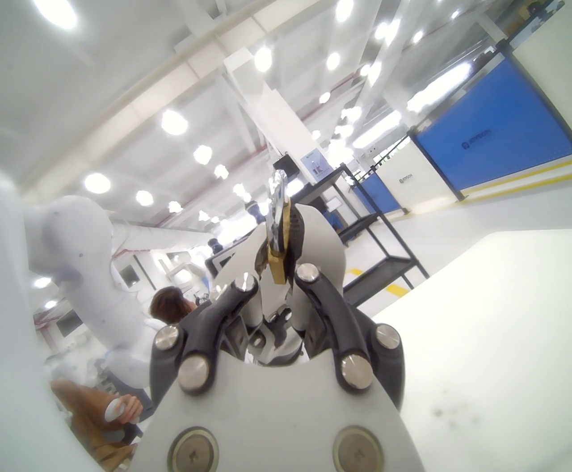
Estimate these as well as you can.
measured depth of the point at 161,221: 5.0 m
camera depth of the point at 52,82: 2.0 m
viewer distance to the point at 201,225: 5.8 m
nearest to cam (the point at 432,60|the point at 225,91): the point at 225,91
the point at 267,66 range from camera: 3.0 m
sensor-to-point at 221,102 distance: 3.3 m
